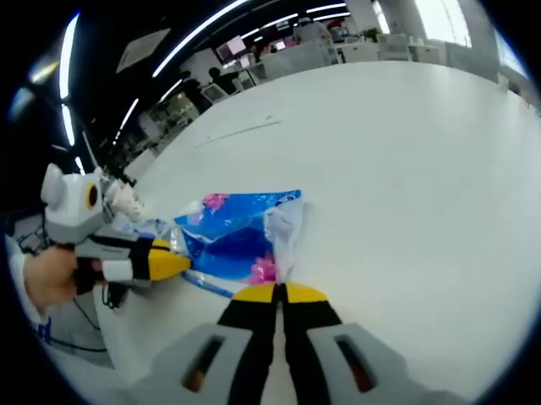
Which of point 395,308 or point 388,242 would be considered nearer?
point 395,308

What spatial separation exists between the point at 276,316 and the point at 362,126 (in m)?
0.244

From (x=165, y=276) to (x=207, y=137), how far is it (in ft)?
1.455

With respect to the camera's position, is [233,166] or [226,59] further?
[226,59]

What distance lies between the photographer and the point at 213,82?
7.243 feet

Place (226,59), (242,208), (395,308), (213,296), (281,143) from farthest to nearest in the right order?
(226,59), (281,143), (242,208), (213,296), (395,308)

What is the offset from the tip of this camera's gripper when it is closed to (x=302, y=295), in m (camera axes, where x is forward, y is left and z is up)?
(-0.035, -0.003, 0.003)

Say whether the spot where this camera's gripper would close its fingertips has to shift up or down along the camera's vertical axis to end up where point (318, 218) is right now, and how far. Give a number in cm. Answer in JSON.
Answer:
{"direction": "up", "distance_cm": 4.4}

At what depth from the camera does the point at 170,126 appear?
414.2 centimetres

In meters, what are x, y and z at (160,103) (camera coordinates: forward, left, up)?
(3.684, 3.456, 2.997)

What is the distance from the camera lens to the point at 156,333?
12.7cm

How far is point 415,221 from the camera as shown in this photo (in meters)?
0.108

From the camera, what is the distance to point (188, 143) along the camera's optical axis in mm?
548

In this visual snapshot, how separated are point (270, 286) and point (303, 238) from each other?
0.172ft

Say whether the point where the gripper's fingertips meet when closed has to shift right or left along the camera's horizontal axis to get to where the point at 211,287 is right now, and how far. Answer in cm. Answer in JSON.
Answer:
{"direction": "left", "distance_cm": 7.2}

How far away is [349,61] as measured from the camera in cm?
177.0

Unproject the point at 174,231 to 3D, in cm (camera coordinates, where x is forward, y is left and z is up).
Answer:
(17.4, 11.7, -3.0)

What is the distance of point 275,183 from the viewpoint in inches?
8.01

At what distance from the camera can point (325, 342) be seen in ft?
0.169

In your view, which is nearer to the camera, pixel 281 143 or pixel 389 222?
pixel 389 222

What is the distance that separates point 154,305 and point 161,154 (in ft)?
2.690

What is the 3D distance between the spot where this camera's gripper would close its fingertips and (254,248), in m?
0.040

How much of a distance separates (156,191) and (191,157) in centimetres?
13.2

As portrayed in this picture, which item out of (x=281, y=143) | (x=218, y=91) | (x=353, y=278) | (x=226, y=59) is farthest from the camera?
(x=226, y=59)

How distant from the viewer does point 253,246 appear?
0.472 feet

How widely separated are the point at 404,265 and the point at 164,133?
5.715 m

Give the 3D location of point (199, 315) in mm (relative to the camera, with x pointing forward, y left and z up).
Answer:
(130, 73, -104)
